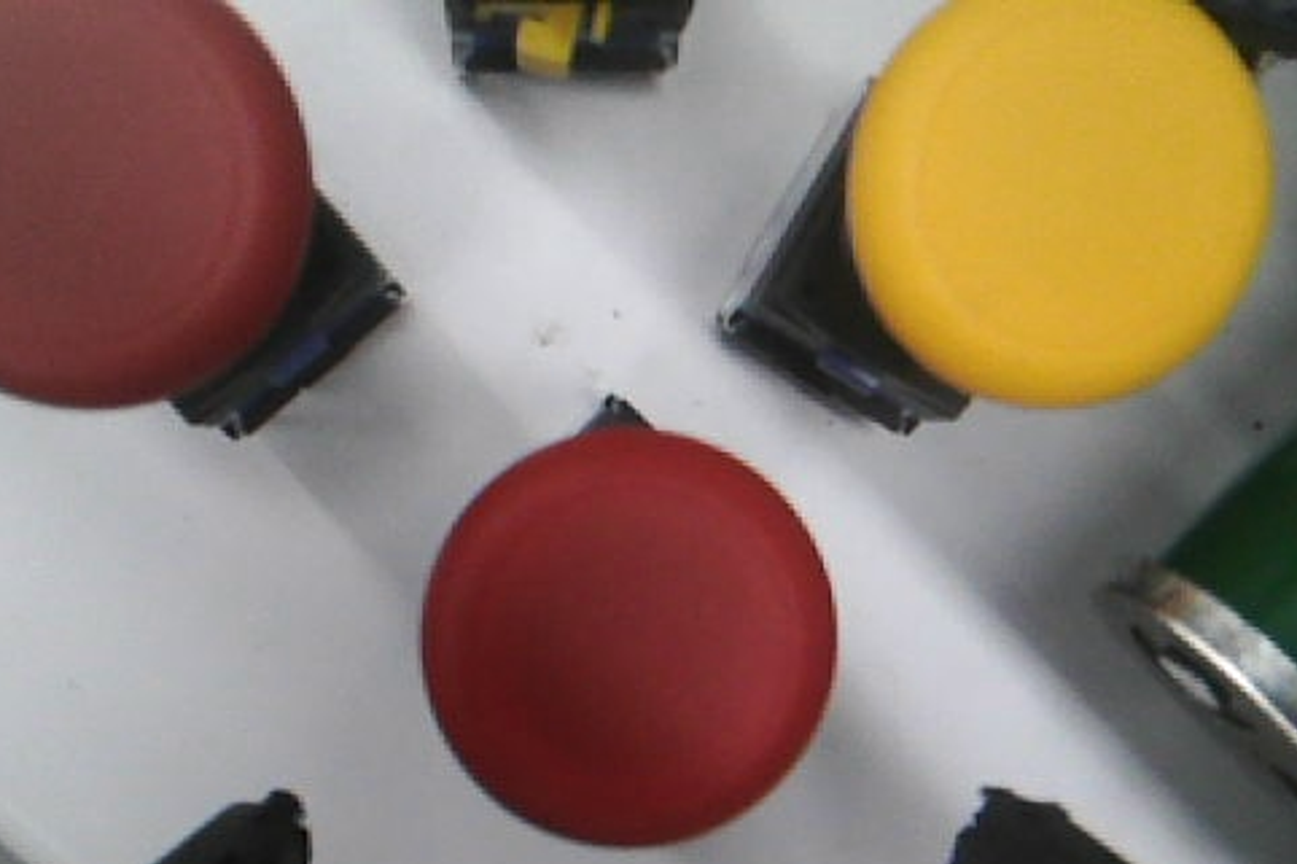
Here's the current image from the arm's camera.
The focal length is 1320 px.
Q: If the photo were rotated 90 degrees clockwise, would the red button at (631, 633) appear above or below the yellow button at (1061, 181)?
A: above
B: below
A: A
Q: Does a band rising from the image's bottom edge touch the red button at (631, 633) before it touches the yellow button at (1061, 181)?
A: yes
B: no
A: A
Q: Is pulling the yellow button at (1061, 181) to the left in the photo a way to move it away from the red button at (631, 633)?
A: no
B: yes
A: A
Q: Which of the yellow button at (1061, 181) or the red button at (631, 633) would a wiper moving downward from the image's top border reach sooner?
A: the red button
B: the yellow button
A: B
